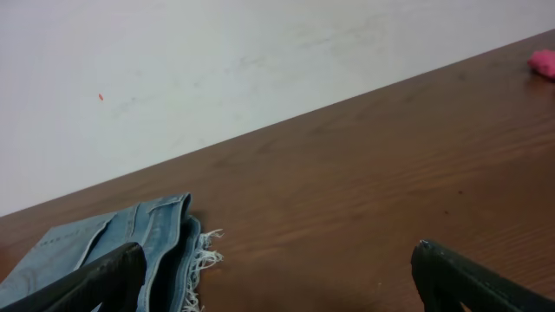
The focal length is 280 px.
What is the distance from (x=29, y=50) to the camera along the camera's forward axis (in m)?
0.478

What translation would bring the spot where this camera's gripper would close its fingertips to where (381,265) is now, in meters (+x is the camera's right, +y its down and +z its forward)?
(0.099, 0.071, 0.175)

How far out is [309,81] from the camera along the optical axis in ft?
1.987

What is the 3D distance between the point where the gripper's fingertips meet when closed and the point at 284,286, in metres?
0.206

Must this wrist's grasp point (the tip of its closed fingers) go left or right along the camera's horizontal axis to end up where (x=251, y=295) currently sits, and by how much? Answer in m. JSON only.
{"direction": "left", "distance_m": 0.028}

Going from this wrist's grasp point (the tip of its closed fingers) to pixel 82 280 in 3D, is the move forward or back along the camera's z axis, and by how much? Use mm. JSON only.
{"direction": "back", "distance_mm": 28}

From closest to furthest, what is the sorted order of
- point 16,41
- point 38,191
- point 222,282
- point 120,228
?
point 222,282 < point 120,228 < point 16,41 < point 38,191

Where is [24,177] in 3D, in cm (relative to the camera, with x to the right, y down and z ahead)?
(-51.6, 4.2, 56.4)

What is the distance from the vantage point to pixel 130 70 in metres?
0.523

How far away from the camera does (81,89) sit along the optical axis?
519 millimetres

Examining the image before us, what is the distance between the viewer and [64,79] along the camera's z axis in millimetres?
507

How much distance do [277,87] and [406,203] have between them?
0.367 meters

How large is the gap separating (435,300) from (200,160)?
527 millimetres

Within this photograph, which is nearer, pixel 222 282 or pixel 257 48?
pixel 222 282

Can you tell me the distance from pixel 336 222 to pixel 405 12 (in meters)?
0.498

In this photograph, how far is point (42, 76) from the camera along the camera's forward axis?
1.631 feet

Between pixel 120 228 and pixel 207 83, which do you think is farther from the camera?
pixel 207 83

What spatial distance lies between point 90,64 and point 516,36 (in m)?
0.932

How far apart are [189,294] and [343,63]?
52.1 centimetres

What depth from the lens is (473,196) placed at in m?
0.313

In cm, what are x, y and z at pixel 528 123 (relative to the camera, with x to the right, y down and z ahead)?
(35.6, -4.7, 39.9)

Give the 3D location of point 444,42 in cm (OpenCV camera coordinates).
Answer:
(37.5, -25.9, 63.5)

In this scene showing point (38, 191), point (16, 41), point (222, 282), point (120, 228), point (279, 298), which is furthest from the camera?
point (38, 191)

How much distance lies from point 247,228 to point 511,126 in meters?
0.401

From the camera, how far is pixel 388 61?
0.625 m

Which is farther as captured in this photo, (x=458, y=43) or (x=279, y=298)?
(x=458, y=43)

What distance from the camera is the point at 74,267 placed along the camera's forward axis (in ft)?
0.972
